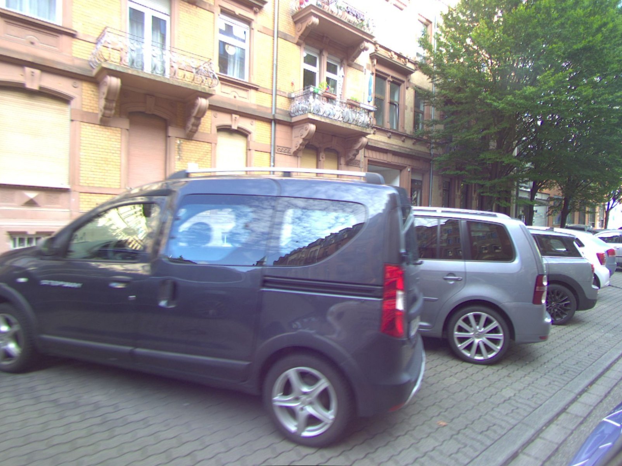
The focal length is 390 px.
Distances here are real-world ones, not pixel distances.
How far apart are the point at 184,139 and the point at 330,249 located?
33.5 feet

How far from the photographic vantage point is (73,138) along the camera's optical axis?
381 inches

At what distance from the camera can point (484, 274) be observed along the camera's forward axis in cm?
422

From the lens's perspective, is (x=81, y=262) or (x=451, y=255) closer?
(x=81, y=262)

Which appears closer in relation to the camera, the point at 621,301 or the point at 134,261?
the point at 134,261

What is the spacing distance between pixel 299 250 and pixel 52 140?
8779 millimetres

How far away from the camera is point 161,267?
9.36ft

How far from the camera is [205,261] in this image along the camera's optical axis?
277cm

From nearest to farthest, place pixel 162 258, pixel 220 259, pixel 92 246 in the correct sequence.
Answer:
pixel 220 259
pixel 162 258
pixel 92 246

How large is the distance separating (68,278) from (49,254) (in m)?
0.25

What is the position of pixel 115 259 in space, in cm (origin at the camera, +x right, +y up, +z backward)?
(-156, -21, -306)

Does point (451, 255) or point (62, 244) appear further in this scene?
point (451, 255)

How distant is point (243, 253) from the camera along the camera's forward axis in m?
2.76

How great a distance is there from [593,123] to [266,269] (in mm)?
18612

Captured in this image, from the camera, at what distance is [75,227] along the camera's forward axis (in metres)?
3.25

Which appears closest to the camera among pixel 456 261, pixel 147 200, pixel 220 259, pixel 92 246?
pixel 220 259

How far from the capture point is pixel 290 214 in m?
2.64

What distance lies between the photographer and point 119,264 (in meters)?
2.98

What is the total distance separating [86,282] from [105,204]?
631 mm

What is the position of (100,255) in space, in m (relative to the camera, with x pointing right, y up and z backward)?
(-1.84, -0.19, -3.36)

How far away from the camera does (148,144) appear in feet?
36.2

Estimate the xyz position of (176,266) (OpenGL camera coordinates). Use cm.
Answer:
(-98, -24, -281)

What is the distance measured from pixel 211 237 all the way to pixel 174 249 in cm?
37
